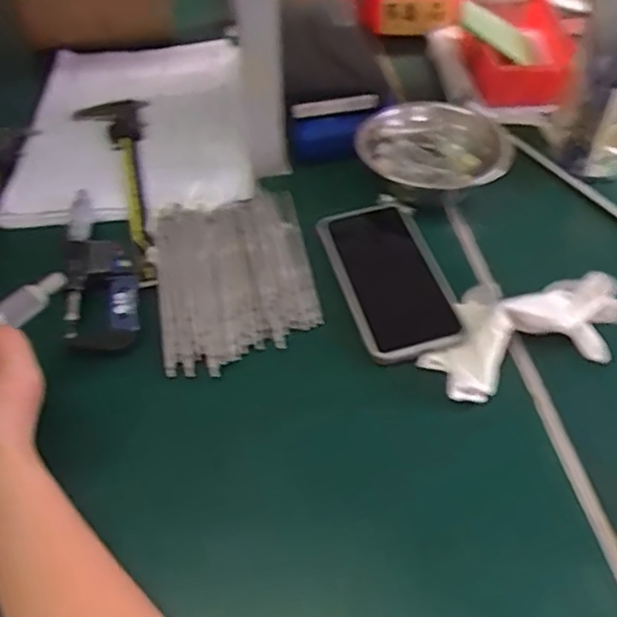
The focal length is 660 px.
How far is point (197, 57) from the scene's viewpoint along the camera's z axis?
2.270 feet

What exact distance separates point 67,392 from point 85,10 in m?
0.652

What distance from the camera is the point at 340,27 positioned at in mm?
652

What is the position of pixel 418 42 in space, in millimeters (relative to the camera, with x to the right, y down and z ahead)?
(130, -313, 773)

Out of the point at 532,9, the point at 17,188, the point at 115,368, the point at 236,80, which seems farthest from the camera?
the point at 532,9

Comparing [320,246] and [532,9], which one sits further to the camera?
[532,9]

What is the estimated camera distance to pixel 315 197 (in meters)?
0.563

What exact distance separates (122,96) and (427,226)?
343 millimetres

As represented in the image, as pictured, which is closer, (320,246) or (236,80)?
(320,246)

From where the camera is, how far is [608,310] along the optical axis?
493mm

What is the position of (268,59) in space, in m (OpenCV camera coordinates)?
(-0.039, -0.243, 0.641)

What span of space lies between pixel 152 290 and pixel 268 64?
10.71 inches

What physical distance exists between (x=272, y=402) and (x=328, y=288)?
0.106 meters

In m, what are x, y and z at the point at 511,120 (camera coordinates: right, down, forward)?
(0.211, -0.196, 0.682)

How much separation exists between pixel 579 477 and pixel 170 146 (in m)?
0.444

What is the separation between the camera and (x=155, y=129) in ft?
2.072

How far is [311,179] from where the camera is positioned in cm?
58.3

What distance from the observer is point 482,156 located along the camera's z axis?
577mm

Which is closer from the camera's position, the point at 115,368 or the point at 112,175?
the point at 115,368

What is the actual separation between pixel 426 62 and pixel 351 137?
0.230 m

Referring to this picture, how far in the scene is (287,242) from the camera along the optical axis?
54.2 cm

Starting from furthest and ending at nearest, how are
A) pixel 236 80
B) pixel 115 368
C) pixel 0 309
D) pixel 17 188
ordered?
pixel 236 80 > pixel 17 188 > pixel 115 368 > pixel 0 309

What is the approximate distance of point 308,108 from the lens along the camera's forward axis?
1.938 feet
